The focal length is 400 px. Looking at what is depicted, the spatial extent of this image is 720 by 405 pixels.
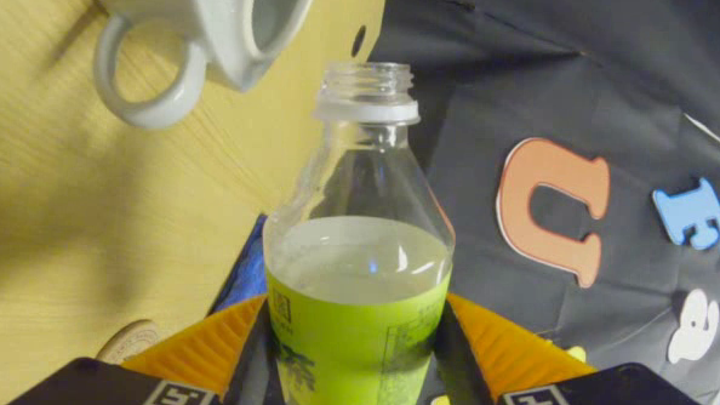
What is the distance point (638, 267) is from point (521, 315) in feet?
1.195

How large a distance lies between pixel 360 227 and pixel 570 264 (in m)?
0.733

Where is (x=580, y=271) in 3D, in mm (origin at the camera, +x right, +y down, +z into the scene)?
(440, 179, 692)

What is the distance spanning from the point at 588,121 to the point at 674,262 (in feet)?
1.634

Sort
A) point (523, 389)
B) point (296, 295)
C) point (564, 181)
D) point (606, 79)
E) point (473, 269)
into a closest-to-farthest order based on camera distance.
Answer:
point (523, 389)
point (296, 295)
point (473, 269)
point (564, 181)
point (606, 79)

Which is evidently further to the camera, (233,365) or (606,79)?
(606,79)

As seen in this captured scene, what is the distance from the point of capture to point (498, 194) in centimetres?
69.8

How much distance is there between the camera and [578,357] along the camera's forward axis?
2.066 feet

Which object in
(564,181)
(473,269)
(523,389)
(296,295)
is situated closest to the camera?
(523,389)

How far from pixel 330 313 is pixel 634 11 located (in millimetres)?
963

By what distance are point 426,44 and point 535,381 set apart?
0.879 metres

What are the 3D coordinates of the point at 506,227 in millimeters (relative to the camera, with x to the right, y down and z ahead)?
(267, 60, 682)

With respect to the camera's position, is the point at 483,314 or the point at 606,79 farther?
the point at 606,79

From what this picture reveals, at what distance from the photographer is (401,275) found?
0.103m

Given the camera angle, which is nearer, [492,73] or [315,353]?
[315,353]

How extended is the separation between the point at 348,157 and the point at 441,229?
0.121ft

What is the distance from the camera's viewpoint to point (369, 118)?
0.105 metres

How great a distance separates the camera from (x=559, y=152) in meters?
0.759

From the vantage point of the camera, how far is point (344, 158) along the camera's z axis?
0.361ft

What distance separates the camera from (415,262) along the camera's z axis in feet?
0.343

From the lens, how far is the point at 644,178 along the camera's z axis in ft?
2.667

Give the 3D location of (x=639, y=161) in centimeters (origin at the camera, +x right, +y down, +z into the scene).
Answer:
(73.1, -7.9, 82.3)

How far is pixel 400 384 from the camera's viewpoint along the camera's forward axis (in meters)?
0.120
